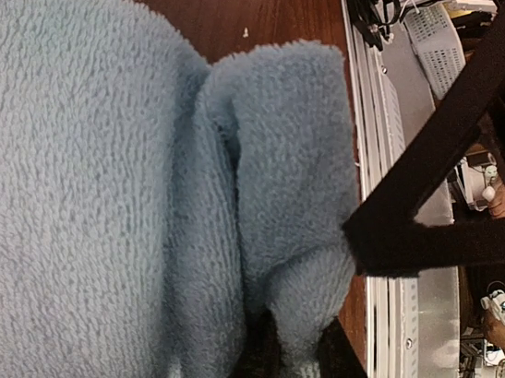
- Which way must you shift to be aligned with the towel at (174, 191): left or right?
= left
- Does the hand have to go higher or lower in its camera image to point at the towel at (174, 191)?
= up
